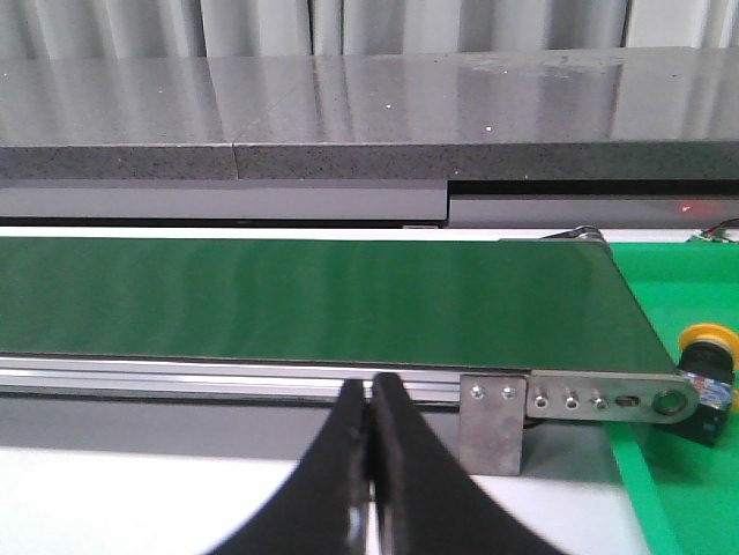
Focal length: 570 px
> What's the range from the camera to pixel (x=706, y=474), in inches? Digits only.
12.4
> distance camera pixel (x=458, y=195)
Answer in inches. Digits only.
24.3
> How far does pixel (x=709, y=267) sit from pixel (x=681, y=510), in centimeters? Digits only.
25.8
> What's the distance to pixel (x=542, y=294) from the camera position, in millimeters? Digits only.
357
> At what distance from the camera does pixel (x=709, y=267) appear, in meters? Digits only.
0.484
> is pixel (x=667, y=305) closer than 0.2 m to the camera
No.
